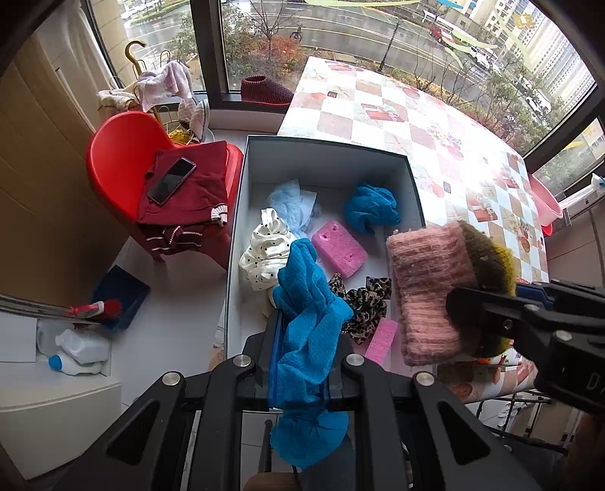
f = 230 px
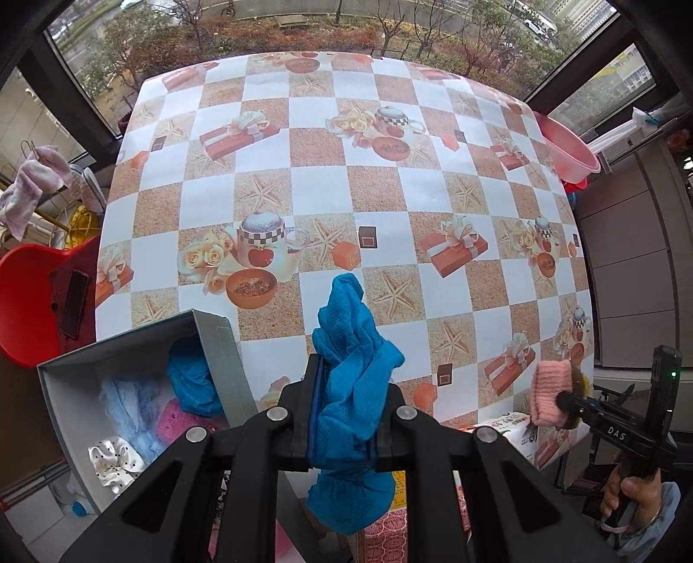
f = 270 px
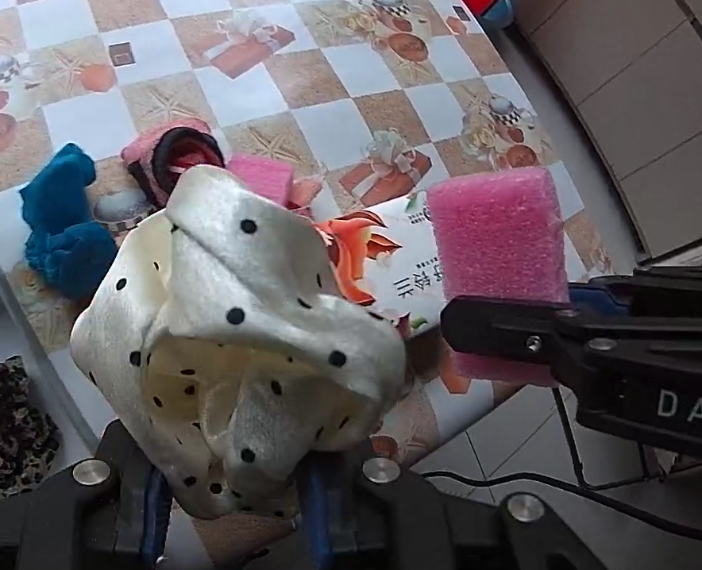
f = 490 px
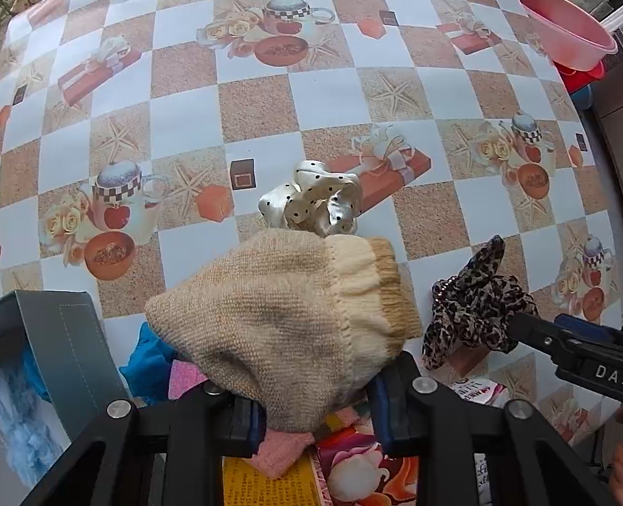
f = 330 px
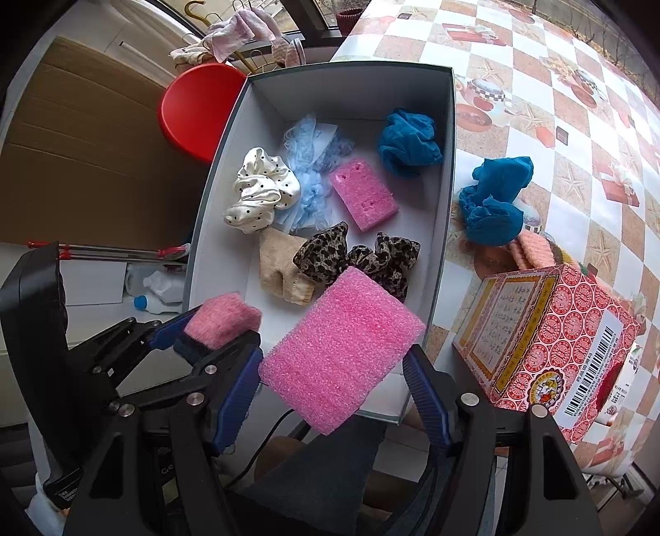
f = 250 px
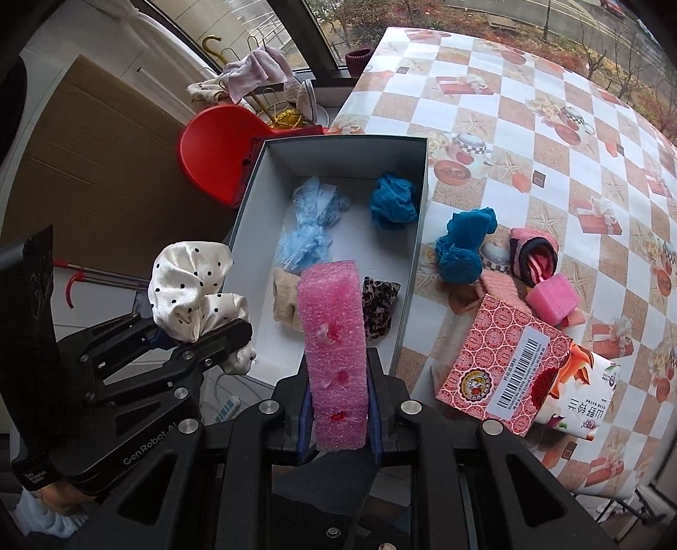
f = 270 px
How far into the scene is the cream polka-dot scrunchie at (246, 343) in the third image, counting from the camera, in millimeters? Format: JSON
{"estimate_mm": 69}
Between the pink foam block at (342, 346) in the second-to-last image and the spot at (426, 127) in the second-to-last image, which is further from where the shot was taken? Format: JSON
{"estimate": "spot at (426, 127) in the second-to-last image"}
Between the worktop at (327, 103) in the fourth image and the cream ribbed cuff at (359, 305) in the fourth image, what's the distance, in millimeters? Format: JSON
{"estimate_mm": 238}
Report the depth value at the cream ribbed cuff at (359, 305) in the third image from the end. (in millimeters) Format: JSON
{"estimate_mm": 82}
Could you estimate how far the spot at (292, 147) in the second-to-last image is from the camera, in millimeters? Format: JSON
{"estimate_mm": 240}
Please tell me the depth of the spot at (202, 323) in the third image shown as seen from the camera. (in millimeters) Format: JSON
{"estimate_mm": 66}
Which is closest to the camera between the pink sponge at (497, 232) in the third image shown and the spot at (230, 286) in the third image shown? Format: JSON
{"estimate": "spot at (230, 286) in the third image shown"}
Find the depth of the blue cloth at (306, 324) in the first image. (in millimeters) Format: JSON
{"estimate_mm": 92}
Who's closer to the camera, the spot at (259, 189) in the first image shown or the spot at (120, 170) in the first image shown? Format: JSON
{"estimate": "spot at (259, 189) in the first image shown"}
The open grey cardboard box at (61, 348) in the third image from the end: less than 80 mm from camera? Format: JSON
{"estimate": false}
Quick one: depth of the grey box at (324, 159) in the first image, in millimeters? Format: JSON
{"estimate_mm": 276}
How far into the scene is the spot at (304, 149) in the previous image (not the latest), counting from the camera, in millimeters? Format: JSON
{"estimate_mm": 233}
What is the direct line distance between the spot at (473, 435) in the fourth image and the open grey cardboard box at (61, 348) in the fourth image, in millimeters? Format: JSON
{"estimate_mm": 229}
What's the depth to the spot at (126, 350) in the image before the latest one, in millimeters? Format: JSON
{"estimate_mm": 122}
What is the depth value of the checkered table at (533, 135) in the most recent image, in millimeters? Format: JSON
{"estimate_mm": 289}
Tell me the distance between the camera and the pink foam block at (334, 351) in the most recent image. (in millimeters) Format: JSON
{"estimate_mm": 83}
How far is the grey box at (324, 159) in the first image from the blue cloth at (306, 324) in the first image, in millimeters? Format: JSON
{"estimate_mm": 241}
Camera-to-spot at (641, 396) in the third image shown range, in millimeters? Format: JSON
{"estimate_mm": 90}
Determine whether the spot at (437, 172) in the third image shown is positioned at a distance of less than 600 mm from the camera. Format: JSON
{"estimate": true}
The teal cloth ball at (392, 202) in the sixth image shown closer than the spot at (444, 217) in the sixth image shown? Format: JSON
{"estimate": true}
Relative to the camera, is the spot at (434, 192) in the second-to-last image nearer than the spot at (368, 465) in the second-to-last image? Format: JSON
{"estimate": true}
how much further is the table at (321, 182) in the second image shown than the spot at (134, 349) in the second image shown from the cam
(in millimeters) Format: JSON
{"estimate_mm": 73}
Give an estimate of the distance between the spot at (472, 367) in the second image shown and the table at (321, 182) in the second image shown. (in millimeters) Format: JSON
{"estimate_mm": 280}
